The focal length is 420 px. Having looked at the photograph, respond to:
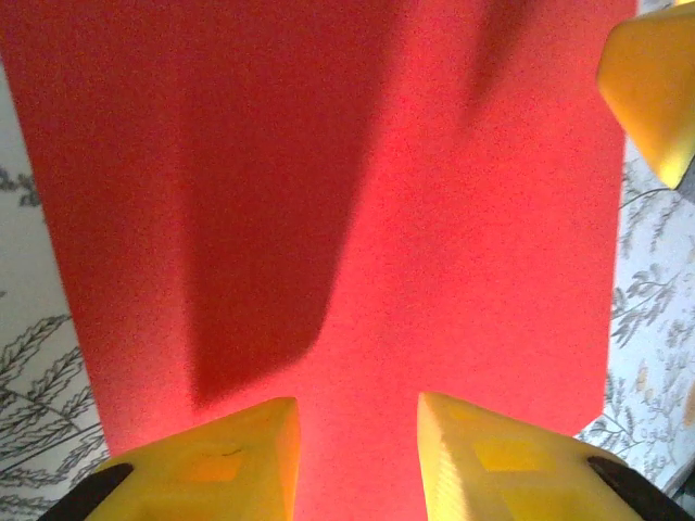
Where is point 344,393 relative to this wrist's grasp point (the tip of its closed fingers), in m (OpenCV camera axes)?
(-0.004, 0.000, 0.018)

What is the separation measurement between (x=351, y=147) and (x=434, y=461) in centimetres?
6.9

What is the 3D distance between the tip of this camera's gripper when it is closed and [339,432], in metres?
0.02

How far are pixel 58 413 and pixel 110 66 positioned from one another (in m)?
0.06

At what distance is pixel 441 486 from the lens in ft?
0.24

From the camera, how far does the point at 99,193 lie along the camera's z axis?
72 millimetres

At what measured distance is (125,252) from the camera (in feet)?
0.25

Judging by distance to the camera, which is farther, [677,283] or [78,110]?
[677,283]

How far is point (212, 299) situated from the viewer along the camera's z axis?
86mm

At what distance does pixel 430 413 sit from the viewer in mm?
81

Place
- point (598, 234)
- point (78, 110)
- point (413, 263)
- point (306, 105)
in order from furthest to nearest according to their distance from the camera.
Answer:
point (598, 234) → point (413, 263) → point (306, 105) → point (78, 110)

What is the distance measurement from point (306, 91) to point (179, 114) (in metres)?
0.03

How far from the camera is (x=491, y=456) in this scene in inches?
2.86

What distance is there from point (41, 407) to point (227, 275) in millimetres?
39

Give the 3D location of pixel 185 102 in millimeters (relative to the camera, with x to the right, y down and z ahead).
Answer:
(-30, -29, 77)

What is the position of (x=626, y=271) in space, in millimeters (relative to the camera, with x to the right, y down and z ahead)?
(126, 5, 193)

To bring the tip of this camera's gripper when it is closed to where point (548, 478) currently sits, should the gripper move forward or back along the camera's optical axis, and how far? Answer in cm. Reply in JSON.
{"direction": "back", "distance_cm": 3.5}

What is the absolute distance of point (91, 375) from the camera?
76 mm

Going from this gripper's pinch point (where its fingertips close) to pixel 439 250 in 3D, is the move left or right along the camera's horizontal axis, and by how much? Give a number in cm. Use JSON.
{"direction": "right", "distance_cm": 2.3}

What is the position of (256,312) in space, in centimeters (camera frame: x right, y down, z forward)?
(-2.1, 1.1, 9.2)

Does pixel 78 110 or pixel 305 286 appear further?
pixel 305 286

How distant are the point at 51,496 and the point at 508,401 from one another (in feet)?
0.46

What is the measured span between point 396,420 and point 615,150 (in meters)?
0.14

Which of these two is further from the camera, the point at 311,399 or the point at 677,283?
the point at 677,283

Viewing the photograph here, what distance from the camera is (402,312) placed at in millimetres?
118

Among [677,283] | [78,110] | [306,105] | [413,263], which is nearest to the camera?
[78,110]

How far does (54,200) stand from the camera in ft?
0.23
